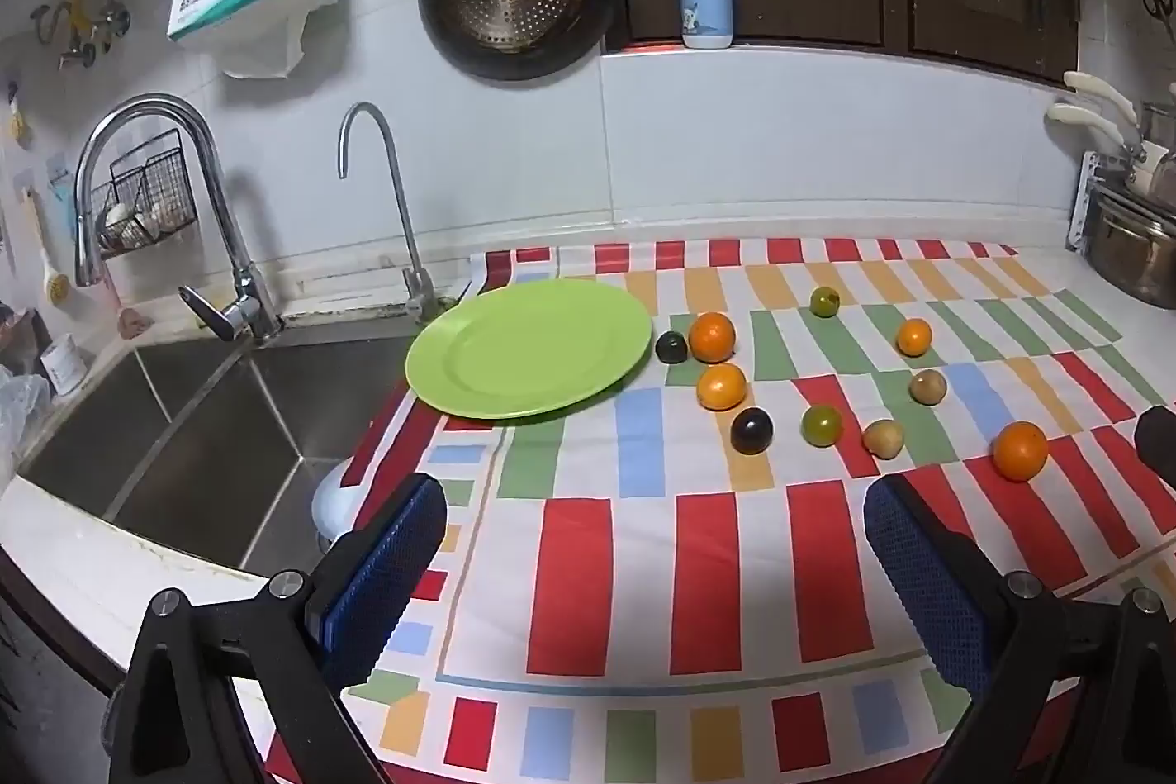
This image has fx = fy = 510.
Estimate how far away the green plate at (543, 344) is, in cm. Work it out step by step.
Real span ≈ 21.7 cm
Edge pixels: (407, 379), (649, 318)
Apparent span = √((649 − 407)² + (379 − 318)²) = 250 px
Depth = focal length × real span ÷ apparent span = 510 × 21.7 ÷ 250 = 44.3 cm
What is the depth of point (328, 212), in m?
0.573
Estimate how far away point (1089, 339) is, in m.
0.398
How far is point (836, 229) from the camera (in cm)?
60.2
